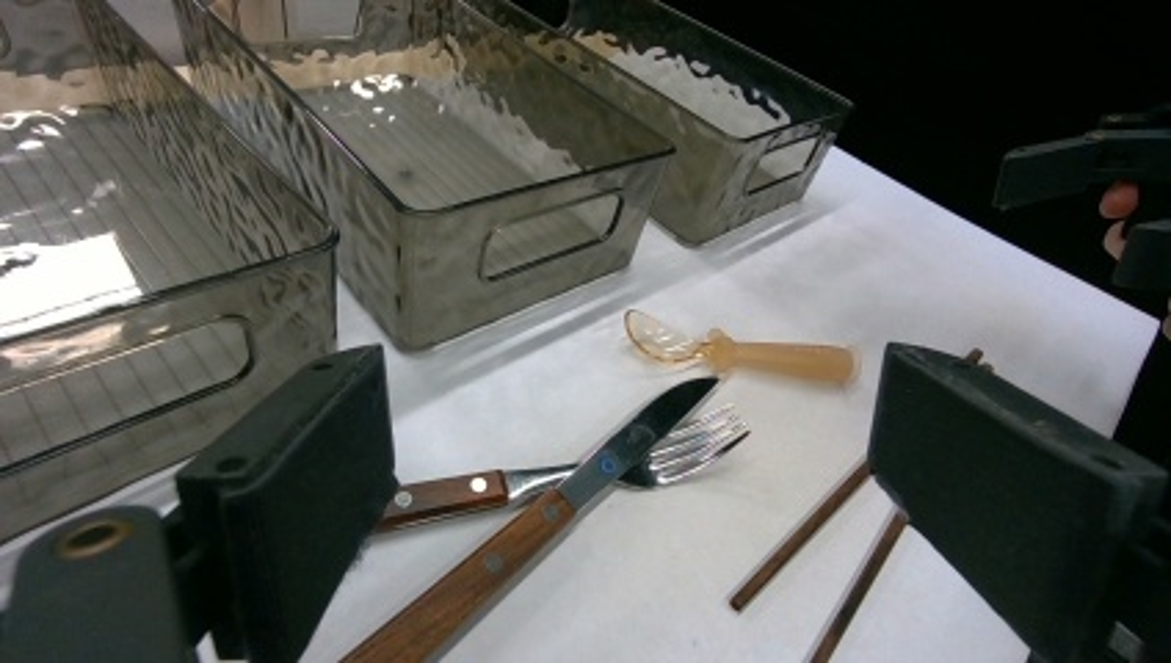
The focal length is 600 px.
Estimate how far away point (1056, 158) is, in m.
0.26
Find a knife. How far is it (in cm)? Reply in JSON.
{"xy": [423, 628], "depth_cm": 17.9}
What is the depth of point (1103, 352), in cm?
40.7
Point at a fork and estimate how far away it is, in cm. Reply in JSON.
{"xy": [481, 490], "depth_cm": 21.6}
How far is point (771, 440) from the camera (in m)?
0.28
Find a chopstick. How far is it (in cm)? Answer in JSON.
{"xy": [854, 479], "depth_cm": 27.1}
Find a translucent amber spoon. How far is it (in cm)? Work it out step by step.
Position in the image: (802, 360)
Edges: (628, 332), (856, 372)
Apparent size = √((856 - 628)² + (372 - 332)²) = 231 px
True size ≈ 12.1 cm
Distance = focal length · true size / apparent size = 600 · 12.1 / 231 = 31.4 cm
